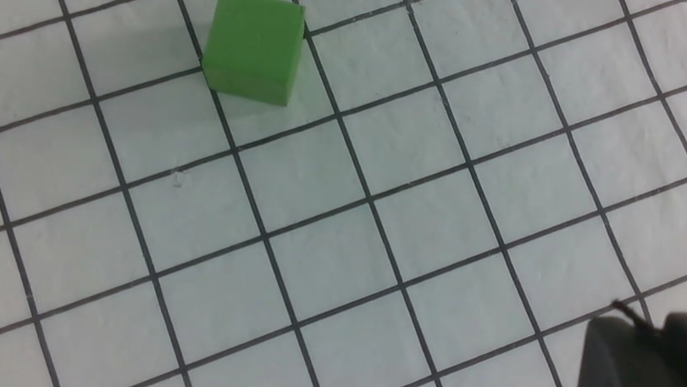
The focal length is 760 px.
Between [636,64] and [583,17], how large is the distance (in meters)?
0.033

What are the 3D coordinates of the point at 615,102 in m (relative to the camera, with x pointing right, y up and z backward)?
(0.127, 0.043, -0.357)

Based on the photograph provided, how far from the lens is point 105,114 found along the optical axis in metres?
0.334

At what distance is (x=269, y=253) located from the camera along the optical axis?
12.95 inches

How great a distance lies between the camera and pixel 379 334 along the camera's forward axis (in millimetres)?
326

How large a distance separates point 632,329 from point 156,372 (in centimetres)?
24.5

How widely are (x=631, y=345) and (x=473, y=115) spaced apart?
254mm

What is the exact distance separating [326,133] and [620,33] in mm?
150

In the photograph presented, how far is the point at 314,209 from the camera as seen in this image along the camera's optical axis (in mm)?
334

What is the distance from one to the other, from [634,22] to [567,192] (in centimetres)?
9.2

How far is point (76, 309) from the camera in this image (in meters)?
0.318

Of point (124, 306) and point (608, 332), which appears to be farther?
point (124, 306)

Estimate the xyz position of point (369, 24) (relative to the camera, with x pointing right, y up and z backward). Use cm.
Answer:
(1.2, 7.8, -35.2)

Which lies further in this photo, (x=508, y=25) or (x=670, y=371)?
(x=508, y=25)

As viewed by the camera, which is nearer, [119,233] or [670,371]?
[670,371]

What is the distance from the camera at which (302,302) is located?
32.6 cm

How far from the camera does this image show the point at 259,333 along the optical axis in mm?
322

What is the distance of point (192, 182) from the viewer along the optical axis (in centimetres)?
33.1

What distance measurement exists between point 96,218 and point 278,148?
8.2cm

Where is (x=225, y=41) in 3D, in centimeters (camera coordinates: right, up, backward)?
(-4.7, 6.1, -30.7)

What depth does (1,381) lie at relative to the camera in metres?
0.310
